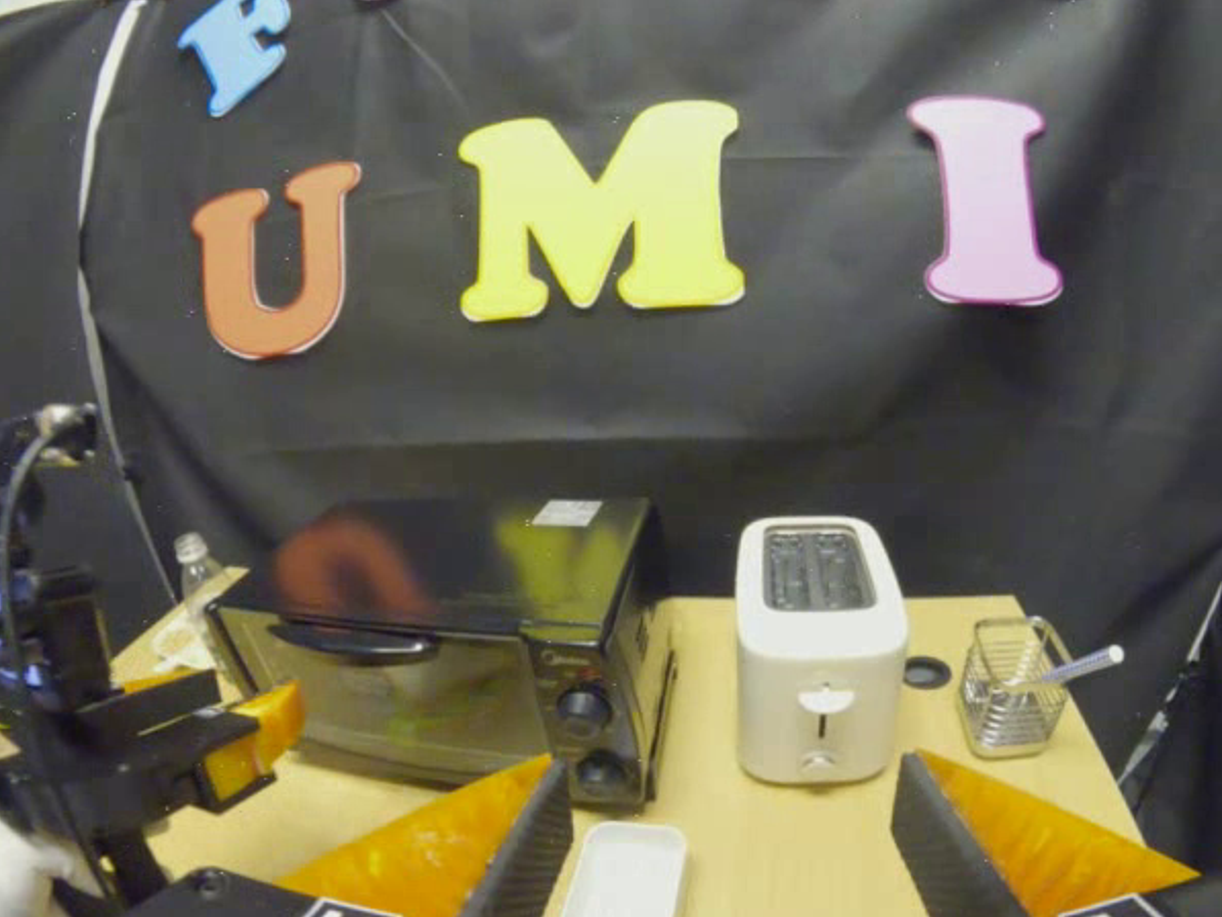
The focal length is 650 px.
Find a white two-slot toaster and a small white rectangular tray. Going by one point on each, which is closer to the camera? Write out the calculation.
White two-slot toaster: pixel (817, 647), depth ≈ 42.2 cm
Small white rectangular tray: pixel (619, 911), depth ≈ 35.0 cm
Depths: 35.0 < 42.2
Closer: small white rectangular tray
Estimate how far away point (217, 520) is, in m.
0.940
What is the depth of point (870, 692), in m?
0.433
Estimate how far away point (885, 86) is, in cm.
60.9
